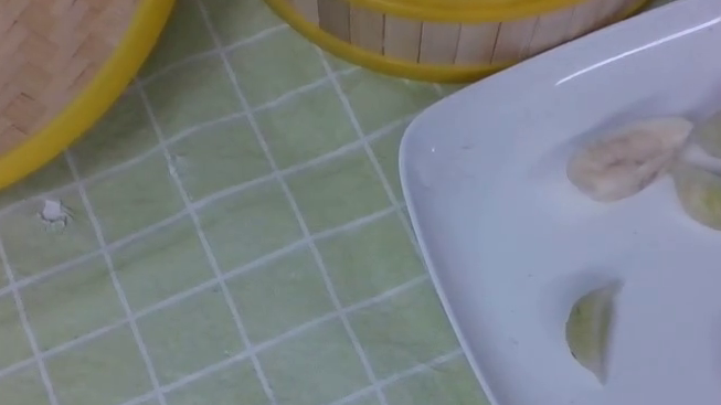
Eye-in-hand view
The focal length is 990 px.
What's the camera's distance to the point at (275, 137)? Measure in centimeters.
Around 51.1 centimeters.
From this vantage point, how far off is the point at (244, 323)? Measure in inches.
I'd estimate 18.7 inches.
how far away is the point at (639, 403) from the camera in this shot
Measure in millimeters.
Roughly 455 millimeters.
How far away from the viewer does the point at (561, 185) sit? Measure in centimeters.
49.3 centimeters.
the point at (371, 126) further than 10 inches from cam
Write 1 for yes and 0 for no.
1
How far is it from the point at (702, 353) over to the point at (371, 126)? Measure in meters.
Approximately 0.192 meters.
